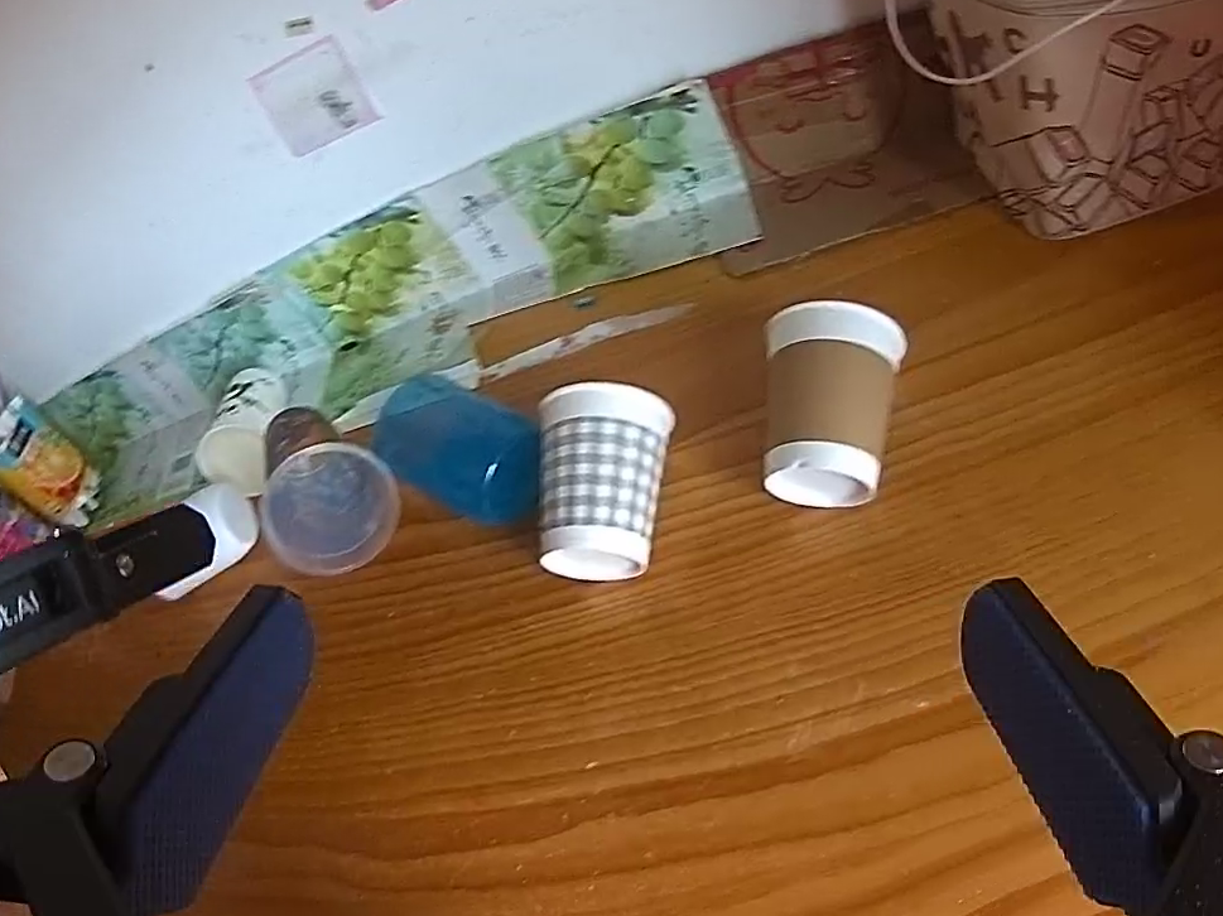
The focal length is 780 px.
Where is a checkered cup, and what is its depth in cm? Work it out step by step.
Location: (603, 430)
Edge pixels: (607, 382), (607, 581)
Apparent span = 581 - 382 = 199 px
Physical span: about 10.3 cm
Depth = focal length * physical span / apparent span = 780 * 10.3 / 199 = 40.4 cm
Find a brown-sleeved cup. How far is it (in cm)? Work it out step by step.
Location: (834, 356)
Edge pixels: (833, 507), (837, 302)
Apparent span = sqrt((837 - 833)^2 + (507 - 302)^2) = 205 px
Physical span: about 10.0 cm
Depth = focal length * physical span / apparent span = 780 * 10.0 / 205 = 38.0 cm
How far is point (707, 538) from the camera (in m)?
0.397
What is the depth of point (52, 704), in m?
0.508
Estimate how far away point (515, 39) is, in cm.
45.9
